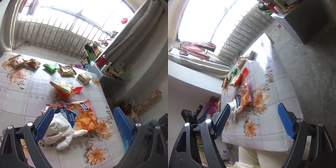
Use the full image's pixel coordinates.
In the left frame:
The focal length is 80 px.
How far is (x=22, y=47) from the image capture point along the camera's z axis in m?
1.204

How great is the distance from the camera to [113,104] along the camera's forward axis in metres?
1.266

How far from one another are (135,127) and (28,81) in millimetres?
371

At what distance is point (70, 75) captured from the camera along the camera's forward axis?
0.461m

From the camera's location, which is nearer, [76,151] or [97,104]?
[76,151]

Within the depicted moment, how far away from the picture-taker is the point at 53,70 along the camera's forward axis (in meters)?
0.397

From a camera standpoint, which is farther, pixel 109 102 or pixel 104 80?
pixel 109 102

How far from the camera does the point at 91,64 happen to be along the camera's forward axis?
42.88 inches

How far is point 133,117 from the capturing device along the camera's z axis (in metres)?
1.089

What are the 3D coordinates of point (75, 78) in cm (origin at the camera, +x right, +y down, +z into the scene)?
(-5.0, -3.2, 46.5)

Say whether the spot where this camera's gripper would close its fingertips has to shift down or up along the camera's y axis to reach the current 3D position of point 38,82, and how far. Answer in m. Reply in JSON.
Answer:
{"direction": "up", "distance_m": 0.049}

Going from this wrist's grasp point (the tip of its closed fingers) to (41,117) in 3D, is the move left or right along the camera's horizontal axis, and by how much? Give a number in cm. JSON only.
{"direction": "left", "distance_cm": 4.8}

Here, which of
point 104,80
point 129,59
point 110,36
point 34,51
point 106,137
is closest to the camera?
point 106,137

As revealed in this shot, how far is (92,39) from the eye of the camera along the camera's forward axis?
179.1cm

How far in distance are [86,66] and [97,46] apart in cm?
46.4

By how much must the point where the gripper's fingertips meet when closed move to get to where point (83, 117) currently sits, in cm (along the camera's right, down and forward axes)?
(-0.1, 8.6, 15.1)

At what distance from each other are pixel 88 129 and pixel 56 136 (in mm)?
118

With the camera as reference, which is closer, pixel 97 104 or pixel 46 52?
pixel 97 104

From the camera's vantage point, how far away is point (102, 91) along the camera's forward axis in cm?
51.0

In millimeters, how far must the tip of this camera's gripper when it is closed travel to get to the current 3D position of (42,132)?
78

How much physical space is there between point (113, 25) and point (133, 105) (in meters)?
1.951

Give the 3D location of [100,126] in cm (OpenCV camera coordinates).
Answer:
(7.1, 18.0, 29.8)

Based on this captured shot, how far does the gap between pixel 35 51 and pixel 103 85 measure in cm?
145.3

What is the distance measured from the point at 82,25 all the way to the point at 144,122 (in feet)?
8.382

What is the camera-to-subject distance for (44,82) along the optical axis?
1.088 feet

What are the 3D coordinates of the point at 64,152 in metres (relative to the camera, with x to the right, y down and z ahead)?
(-0.058, 0.201, 0.165)

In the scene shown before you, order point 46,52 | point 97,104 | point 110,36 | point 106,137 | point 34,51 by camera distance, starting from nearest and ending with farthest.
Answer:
point 106,137 → point 97,104 → point 34,51 → point 46,52 → point 110,36
